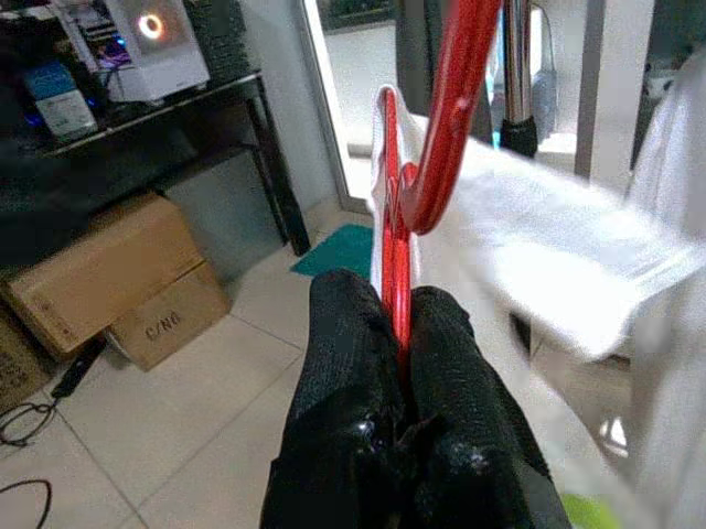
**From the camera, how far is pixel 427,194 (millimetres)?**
approx. 64 millimetres

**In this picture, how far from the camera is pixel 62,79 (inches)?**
approx. 43.3 inches

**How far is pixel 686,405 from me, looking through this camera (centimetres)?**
approx. 41.3 centimetres

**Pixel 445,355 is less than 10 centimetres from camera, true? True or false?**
true

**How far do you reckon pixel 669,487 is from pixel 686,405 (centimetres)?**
approx. 9.9 centimetres

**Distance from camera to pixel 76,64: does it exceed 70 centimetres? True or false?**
true

